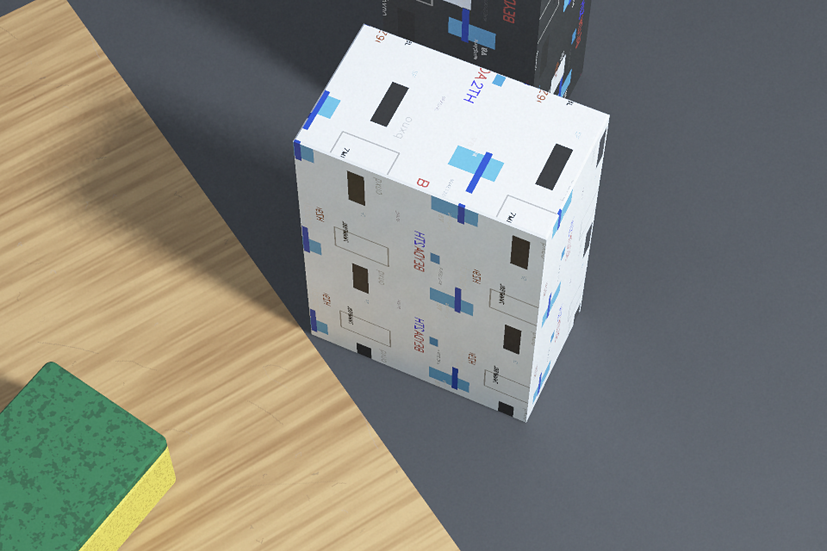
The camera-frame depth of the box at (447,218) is 71.3cm.
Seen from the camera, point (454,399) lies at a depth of 83.1cm.
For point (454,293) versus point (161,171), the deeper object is point (161,171).
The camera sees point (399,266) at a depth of 76.0cm.
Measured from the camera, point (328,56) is 92.4cm away.
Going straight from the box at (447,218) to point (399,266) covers 5.3cm.
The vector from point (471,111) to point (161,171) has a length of 21.8cm.
